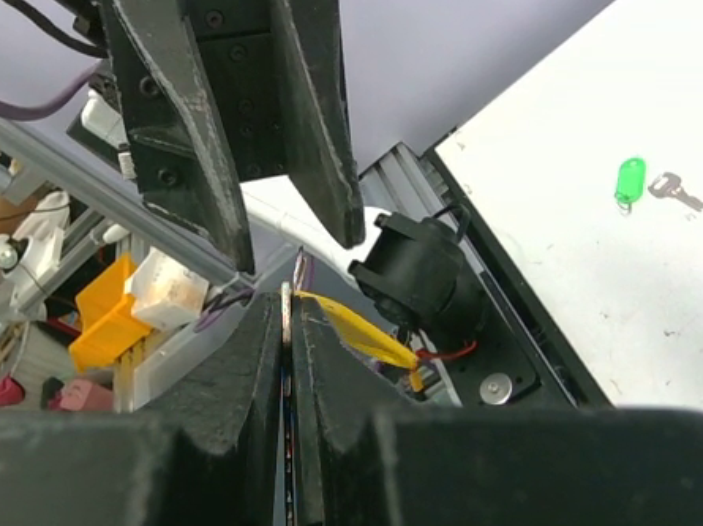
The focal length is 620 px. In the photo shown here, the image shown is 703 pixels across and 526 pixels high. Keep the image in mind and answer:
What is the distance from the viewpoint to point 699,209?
0.529 metres

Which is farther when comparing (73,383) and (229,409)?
(73,383)

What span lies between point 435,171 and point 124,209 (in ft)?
1.243

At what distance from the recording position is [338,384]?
91 mm

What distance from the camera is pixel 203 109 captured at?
156 millimetres

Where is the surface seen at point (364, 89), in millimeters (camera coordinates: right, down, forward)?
(15, -211, 749)

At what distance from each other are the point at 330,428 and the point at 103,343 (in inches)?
38.73

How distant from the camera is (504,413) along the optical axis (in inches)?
1.40

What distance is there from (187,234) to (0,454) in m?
0.791

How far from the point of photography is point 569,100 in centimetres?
67.5

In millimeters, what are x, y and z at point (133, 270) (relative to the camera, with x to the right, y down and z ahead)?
(-347, 13, 967)

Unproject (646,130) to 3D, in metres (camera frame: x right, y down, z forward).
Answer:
(0.275, -0.124, 0.597)

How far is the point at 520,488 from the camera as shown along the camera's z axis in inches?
1.29

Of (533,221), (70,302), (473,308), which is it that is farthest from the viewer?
(70,302)

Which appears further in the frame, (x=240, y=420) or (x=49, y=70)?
(x=49, y=70)

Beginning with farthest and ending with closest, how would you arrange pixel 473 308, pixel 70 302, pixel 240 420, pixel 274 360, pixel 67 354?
pixel 67 354 → pixel 70 302 → pixel 473 308 → pixel 274 360 → pixel 240 420

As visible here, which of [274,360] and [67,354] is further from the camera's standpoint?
[67,354]

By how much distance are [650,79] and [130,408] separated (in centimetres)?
78.5

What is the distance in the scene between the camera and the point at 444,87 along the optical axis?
776 millimetres

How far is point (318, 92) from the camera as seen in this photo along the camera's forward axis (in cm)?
16.8

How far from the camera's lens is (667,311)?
50.6 centimetres

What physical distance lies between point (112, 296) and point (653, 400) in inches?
30.86

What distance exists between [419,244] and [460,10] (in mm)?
347
